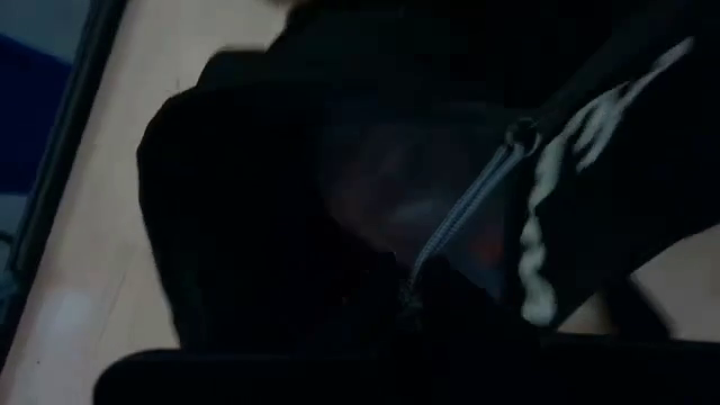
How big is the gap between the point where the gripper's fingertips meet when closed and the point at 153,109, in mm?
407

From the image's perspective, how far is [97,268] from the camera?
409mm

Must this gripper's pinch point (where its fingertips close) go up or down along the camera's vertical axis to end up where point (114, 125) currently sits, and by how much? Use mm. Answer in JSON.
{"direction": "up", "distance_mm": 112}

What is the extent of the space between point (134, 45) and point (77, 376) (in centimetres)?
38.0

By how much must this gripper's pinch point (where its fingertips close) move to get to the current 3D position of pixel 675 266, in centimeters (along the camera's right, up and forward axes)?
(28.6, -3.7, 23.2)

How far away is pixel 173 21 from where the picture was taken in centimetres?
40.7

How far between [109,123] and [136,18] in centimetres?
12.4

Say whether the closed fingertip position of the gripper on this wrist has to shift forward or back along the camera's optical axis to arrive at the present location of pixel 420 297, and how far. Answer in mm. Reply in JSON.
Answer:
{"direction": "back", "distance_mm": 27}

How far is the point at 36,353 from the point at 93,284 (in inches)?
4.14

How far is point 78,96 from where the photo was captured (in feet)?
1.345

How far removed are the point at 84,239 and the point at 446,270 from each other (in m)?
0.467

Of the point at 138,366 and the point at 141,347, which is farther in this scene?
the point at 141,347

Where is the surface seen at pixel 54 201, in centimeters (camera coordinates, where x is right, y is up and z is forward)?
(-35.3, 0.5, 41.3)

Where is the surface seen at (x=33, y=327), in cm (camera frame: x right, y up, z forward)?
(-37.9, -13.9, 41.4)

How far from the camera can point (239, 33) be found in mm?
397

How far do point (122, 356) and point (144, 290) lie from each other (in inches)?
3.04

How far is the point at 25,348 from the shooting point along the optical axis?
0.414m

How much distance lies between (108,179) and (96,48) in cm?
15.0

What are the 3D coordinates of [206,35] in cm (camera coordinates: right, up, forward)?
(-17.4, 19.0, 40.2)

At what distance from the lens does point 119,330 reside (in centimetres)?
40.3

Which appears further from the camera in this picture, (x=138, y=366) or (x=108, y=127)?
(x=108, y=127)

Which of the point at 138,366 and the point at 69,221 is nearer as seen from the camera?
the point at 138,366

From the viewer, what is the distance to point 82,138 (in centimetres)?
41.6

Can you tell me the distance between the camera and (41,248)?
1.349 ft

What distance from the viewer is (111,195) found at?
41.0cm
